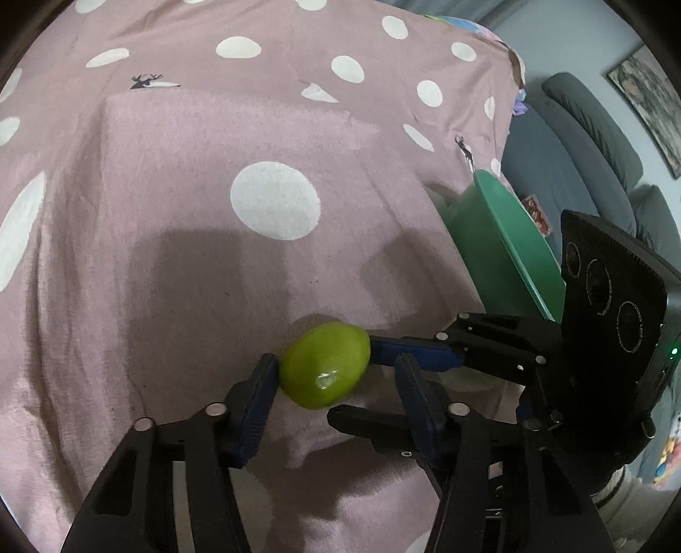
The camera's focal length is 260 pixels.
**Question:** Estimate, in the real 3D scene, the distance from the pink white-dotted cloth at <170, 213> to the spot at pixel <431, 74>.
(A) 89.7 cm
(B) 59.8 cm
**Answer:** B

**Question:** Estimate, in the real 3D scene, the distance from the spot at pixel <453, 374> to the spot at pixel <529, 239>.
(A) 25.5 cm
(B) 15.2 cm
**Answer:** A

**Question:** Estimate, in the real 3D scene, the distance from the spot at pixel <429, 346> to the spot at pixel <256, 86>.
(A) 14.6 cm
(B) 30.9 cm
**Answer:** B

